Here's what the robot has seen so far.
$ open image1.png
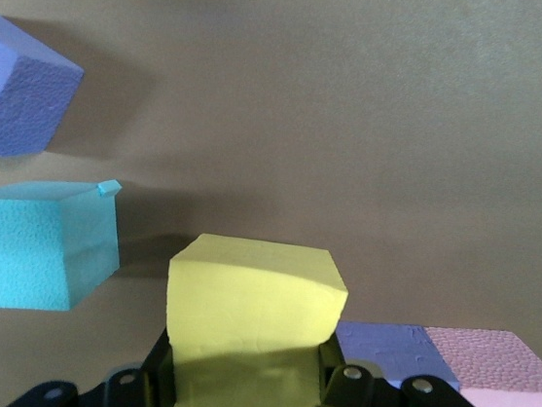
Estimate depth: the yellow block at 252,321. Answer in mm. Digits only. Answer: 130
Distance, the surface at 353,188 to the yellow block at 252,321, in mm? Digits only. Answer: 130
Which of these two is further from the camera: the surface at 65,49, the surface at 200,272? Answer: surface at 65,49
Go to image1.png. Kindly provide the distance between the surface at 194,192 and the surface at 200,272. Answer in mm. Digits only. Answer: 119
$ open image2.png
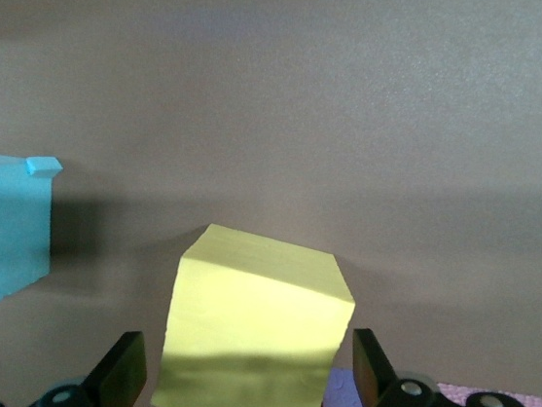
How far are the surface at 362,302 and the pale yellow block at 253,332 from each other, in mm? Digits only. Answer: 83
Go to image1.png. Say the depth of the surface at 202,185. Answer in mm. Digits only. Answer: 241
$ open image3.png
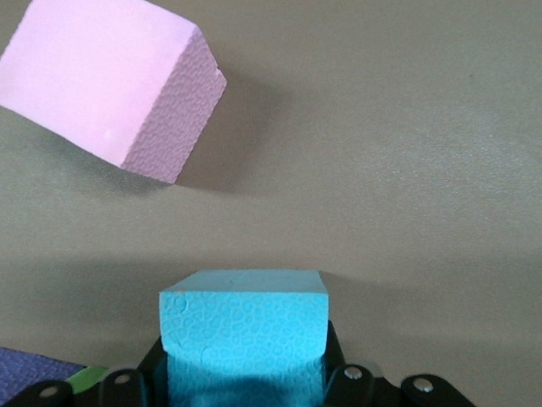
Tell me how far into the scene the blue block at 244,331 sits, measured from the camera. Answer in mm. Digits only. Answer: 126
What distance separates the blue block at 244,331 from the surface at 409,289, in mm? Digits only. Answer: 93
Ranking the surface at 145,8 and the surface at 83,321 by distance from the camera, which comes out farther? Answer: surface at 83,321
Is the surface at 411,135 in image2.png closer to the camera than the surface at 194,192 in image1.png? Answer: yes
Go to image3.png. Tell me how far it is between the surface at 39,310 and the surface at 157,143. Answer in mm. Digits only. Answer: 118
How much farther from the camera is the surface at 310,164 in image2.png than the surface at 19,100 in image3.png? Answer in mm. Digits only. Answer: 44
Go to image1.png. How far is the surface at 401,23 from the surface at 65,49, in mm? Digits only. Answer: 202
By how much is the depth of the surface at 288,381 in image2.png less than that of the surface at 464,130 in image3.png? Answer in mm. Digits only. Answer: 49
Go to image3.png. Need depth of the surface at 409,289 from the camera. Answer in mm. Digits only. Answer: 180
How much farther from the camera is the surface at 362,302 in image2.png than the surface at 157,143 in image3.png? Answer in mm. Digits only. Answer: 42
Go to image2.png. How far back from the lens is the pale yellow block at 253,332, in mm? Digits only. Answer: 131
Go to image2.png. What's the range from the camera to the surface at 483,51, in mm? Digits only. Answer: 174
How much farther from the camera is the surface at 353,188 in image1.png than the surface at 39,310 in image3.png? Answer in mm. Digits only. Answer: 39
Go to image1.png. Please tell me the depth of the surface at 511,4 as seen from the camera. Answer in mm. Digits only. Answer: 209
